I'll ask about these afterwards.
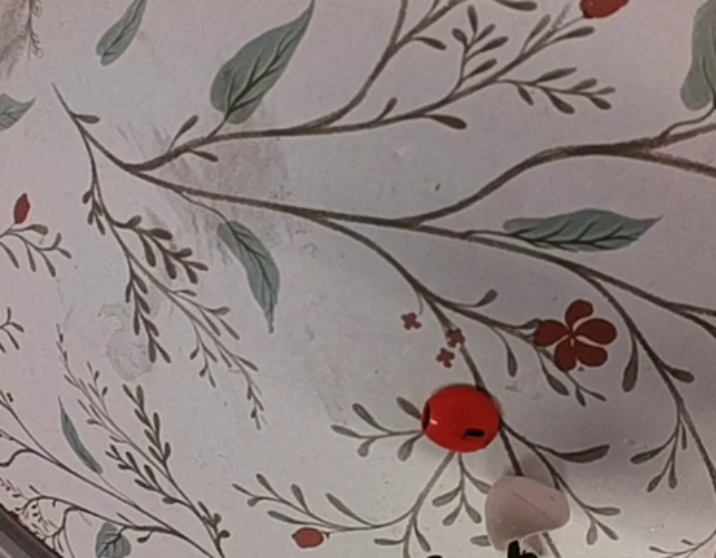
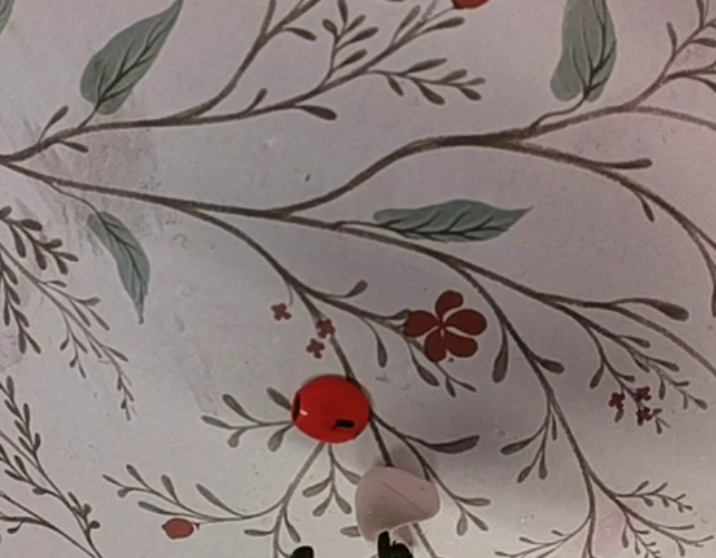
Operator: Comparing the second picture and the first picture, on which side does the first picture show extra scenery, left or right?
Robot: left
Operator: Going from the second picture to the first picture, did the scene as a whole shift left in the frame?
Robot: no
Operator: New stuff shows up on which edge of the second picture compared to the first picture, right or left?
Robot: right
